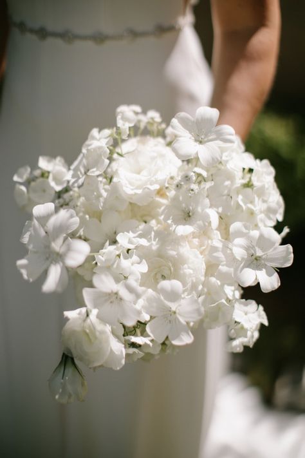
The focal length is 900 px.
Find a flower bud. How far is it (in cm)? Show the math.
Position in the image: (67, 381)
Opposite edges: (65, 353), (69, 402)
Apparent size = √((69 − 65)² + (402 − 353)²) = 49 px
Physical size ≈ 4.1 cm
Distance from the camera = focal length × physical size ÷ apparent size = 900 × 4.1 ÷ 49 = 75.3 cm
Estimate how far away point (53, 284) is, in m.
0.723
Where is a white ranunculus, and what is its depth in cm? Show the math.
Position in the image: (171, 261)
Opposite edges: (137, 247), (204, 276)
Apparent size = √((204 − 137)² + (276 − 247)²) = 73 px
Physical size ≈ 6.3 cm
Distance from the camera = focal length × physical size ÷ apparent size = 900 × 6.3 ÷ 73 = 77.7 cm
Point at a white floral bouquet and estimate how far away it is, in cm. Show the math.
Position in the image: (152, 239)
Opposite edges: (49, 381), (250, 154)
Apparent size = √((250 − 49)² + (381 − 154)²) = 303 px
Physical size ≈ 26.4 cm
Distance from the camera = focal length × physical size ÷ apparent size = 900 × 26.4 ÷ 303 = 78.4 cm
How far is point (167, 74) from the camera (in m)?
1.065
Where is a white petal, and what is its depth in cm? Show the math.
Position in the image: (62, 224)
Opposite edges: (49, 234), (75, 213)
Apparent size = √((75 − 49)² + (234 − 213)²) = 33 px
Physical size ≈ 2.8 cm
Distance from the camera = focal length × physical size ÷ apparent size = 900 × 2.8 ÷ 33 = 76.4 cm
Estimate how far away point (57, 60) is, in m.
1.026
